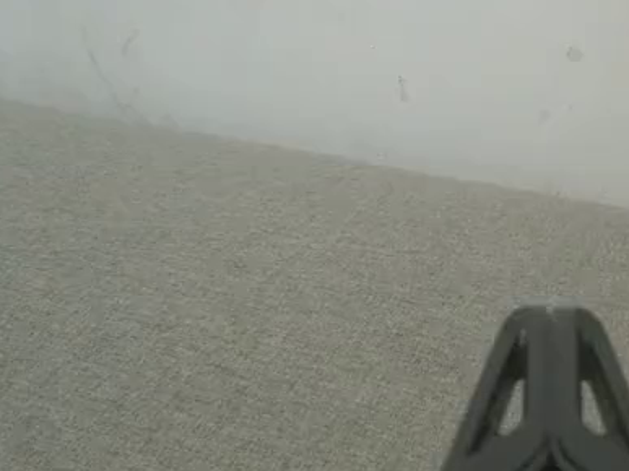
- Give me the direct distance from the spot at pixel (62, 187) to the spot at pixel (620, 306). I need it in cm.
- 29.1 cm.
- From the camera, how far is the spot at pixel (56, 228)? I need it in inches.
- 16.7 in.
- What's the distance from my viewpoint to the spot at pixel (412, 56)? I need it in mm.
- 565 mm.
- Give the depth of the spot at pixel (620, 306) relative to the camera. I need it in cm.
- 33.5 cm.
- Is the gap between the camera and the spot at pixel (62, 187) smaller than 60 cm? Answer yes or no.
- Yes.
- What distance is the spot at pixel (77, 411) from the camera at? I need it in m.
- 0.315 m.
